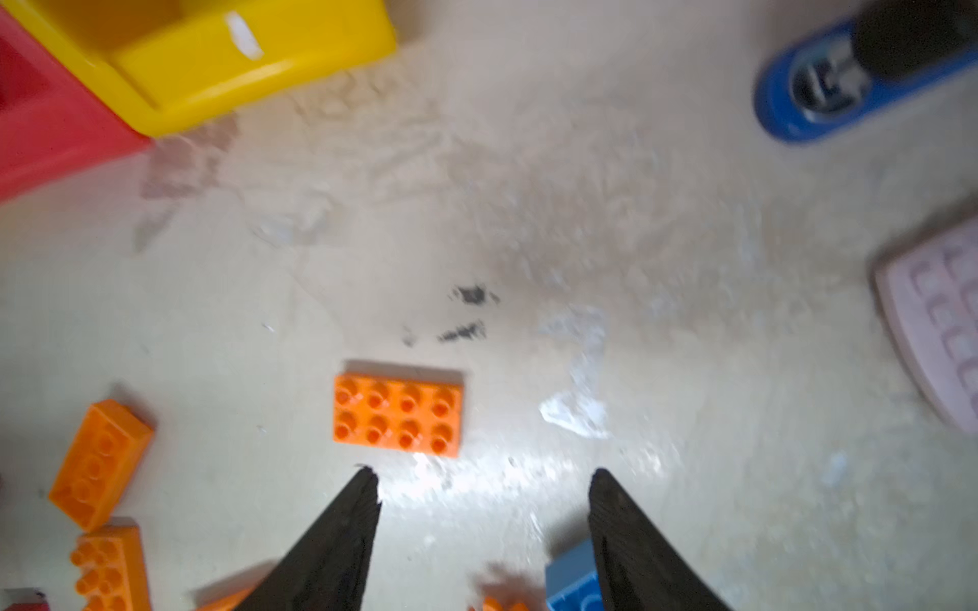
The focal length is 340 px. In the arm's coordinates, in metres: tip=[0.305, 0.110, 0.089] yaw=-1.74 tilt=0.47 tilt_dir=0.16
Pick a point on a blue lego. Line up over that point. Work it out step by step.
Blue lego: at (572, 571)
Going straight down, the gripper lands at: (504, 407)
Offset right in the picture ~ 0.031 m
Offset up in the picture ~ -0.064 m
Picture right, in the arm's axes = (cos(yaw), sin(yaw)) = (cos(-1.74), sin(-1.74)) = (-0.168, -0.986)
Picture up, in the arm's axes = (-sin(yaw), cos(yaw)) = (0.986, -0.168)
Move = offset right * picture right + offset up * picture up = 0.031 * (-0.168, -0.986) + (-0.064) * (0.986, -0.168) = (-0.068, -0.020) m
Target = tip + move = (0.305, 0.110) + (-0.068, -0.020) = (0.237, 0.090) m
Length of the move = sqrt((-0.068)**2 + (-0.020)**2) = 0.071 m
Lined up already (within 0.02 m)? 0.071 >= 0.02, so no
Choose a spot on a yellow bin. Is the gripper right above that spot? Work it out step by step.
Yellow bin: at (174, 60)
Going straight down, the gripper lands at: (504, 407)
Offset right in the picture ~ -0.123 m
Offset up in the picture ~ 0.136 m
Picture right, in the arm's axes = (cos(yaw), sin(yaw)) = (cos(-1.74), sin(-1.74)) = (-0.168, -0.986)
Picture up, in the arm's axes = (-sin(yaw), cos(yaw)) = (0.986, -0.168)
Move = offset right * picture right + offset up * picture up = -0.123 * (-0.168, -0.986) + 0.136 * (0.986, -0.168) = (0.155, 0.098) m
Target = tip + move = (0.305, 0.110) + (0.155, 0.098) = (0.460, 0.208) m
Length of the move = sqrt(0.155**2 + 0.098**2) = 0.183 m
Lined up (within 0.02 m)? 0.183 >= 0.02, so no
